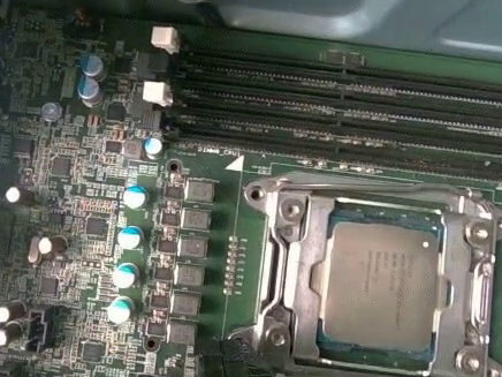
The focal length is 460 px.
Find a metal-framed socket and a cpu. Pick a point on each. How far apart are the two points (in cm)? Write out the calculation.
Metal-framed socket: at (286, 248), depth ≈ 16.8 cm
Cpu: at (383, 283), depth ≈ 16.4 cm
Offset in the image plane ≈ 3.7 cm
Depth offset = 16.8 - 16.4 = 0.4 cm
Total distance = √(offset in the image plane² + depth offset²) = √(3.7² + 0.4²) = 3.7 cm
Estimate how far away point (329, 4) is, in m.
0.17
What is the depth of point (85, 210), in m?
0.17
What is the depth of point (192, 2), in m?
0.17
